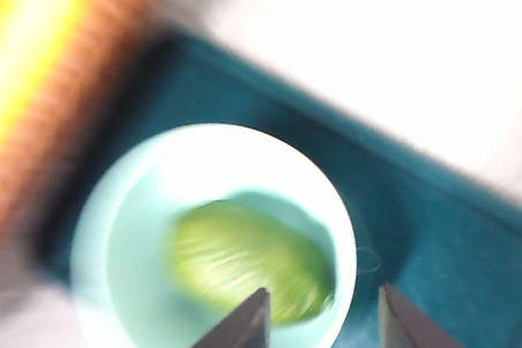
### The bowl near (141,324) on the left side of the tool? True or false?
True

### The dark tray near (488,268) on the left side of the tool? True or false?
False

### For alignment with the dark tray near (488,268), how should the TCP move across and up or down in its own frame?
8 centimetres right, 6 centimetres down

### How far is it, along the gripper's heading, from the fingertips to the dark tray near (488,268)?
12 centimetres

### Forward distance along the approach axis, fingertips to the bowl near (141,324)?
10 centimetres

